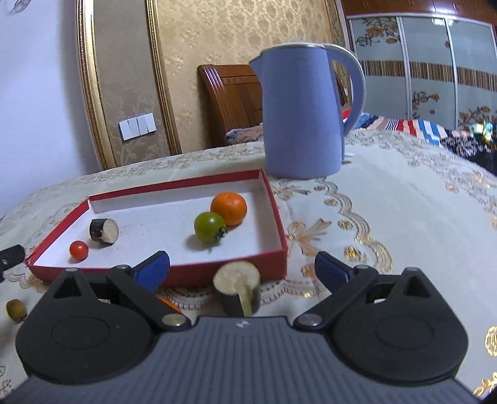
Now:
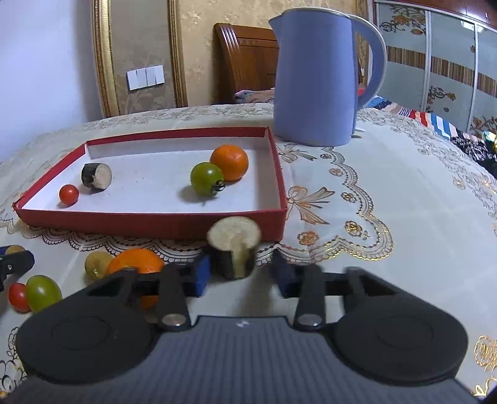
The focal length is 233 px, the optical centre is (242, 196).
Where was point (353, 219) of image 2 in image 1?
[351, 245]
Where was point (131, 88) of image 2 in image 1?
[125, 138]
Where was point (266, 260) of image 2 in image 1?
[274, 296]
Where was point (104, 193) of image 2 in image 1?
[113, 247]
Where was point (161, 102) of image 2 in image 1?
[155, 150]
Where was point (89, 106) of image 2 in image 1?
[84, 155]
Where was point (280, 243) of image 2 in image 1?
[285, 279]
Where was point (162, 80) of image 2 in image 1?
[154, 128]
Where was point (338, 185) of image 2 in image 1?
[334, 215]
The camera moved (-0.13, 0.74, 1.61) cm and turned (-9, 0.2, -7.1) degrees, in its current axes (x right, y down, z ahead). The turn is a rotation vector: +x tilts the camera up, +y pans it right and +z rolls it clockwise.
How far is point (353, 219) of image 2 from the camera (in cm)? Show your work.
Same point in image 1: (351, 245)
Lens distortion: too large to triangulate
Estimated depth ≈ 20.7 cm
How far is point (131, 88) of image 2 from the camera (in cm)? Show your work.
Same point in image 1: (125, 138)
Lens distortion: too large to triangulate
Estimated depth ≈ 86.4 cm
